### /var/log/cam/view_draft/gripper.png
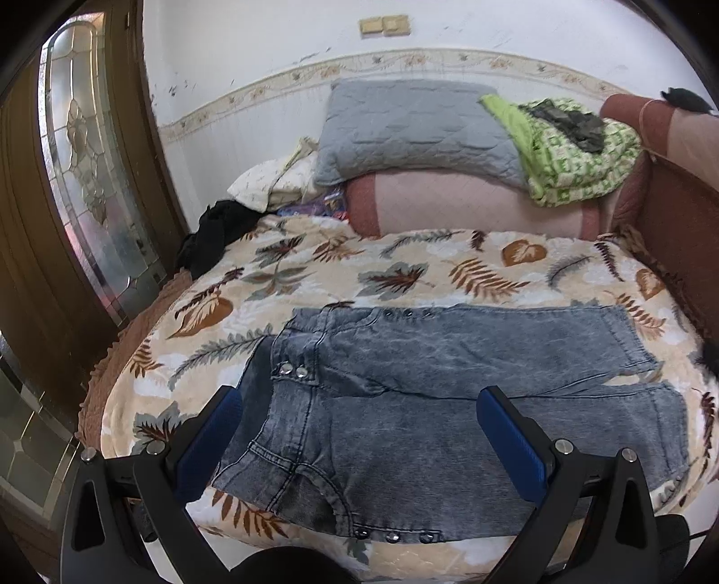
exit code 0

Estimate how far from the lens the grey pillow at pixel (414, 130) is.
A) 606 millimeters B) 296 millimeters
A) 606 millimeters
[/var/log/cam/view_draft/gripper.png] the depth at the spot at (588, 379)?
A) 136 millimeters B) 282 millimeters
B) 282 millimeters
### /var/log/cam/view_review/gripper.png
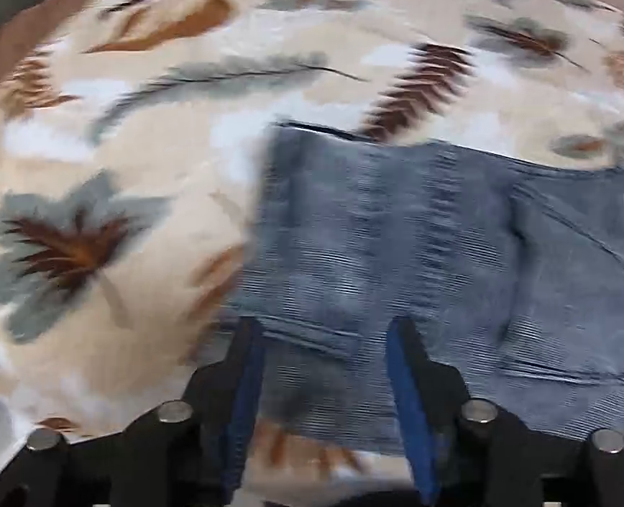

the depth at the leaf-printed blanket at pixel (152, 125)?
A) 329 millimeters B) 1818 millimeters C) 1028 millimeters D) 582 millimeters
A) 329 millimeters
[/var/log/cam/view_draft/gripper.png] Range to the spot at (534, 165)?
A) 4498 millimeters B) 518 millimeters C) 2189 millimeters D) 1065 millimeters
B) 518 millimeters
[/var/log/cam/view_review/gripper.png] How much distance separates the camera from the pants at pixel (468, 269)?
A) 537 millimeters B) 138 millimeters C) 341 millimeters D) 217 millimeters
D) 217 millimeters
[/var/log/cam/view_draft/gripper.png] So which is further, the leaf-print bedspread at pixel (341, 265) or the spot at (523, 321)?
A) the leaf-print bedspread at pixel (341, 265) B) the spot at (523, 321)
A) the leaf-print bedspread at pixel (341, 265)
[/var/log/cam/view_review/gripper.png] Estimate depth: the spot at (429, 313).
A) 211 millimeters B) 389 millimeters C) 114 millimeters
A) 211 millimeters
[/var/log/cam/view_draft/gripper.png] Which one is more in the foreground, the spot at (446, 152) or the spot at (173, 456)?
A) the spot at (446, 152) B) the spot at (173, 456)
B) the spot at (173, 456)
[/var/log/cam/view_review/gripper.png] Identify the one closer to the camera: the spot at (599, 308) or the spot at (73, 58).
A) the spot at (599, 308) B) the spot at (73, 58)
A) the spot at (599, 308)
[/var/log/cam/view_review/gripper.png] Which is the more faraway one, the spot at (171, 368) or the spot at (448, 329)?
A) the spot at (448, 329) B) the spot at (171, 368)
B) the spot at (171, 368)
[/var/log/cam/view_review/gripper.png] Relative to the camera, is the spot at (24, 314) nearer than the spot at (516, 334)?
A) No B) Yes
A) No
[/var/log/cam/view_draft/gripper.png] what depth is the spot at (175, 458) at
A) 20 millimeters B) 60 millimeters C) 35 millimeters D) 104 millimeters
B) 60 millimeters
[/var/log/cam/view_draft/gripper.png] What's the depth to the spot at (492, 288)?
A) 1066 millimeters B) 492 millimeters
B) 492 millimeters
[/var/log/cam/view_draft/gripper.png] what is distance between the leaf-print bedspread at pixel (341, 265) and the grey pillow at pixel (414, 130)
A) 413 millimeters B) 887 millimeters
A) 413 millimeters
